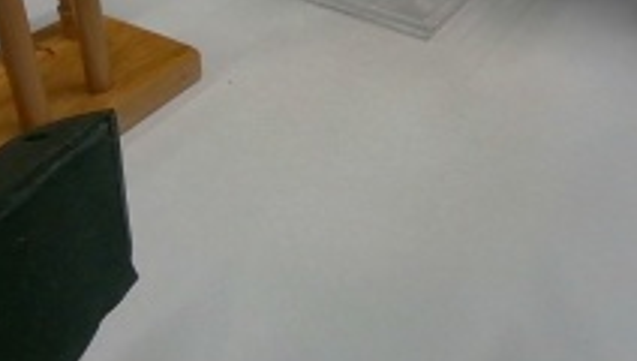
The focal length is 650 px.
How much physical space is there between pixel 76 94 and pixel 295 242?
0.105 meters

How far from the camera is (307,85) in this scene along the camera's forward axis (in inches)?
11.38

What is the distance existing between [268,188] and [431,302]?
7.3cm

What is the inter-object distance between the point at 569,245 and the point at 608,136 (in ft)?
0.232

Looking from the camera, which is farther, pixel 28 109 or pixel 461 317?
pixel 28 109

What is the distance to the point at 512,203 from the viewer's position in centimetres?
23.4

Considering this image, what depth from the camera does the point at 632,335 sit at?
0.631 feet

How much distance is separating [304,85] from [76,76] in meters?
0.092

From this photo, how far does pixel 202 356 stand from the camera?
188 mm

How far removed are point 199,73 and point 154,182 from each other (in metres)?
0.068

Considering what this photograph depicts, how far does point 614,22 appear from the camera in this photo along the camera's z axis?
34.4 cm

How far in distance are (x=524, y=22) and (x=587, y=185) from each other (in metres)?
0.132

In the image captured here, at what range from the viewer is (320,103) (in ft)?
0.914

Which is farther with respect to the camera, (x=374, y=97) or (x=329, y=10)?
(x=329, y=10)

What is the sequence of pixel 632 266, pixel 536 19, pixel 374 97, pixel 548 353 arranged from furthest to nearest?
pixel 536 19 > pixel 374 97 > pixel 632 266 > pixel 548 353

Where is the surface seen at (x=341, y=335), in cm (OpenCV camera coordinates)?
(0.7, 4.4, 19.3)

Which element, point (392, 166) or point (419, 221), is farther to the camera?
point (392, 166)

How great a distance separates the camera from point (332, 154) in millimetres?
254

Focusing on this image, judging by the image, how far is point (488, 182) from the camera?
24.2 cm

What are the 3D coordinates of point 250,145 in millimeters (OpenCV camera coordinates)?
(-25, -14, 257)

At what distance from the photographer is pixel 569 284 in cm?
20.6

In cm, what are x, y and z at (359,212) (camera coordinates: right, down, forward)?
(1.5, 1.1, 23.0)

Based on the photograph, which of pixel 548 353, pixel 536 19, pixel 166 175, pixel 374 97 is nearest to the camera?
pixel 548 353
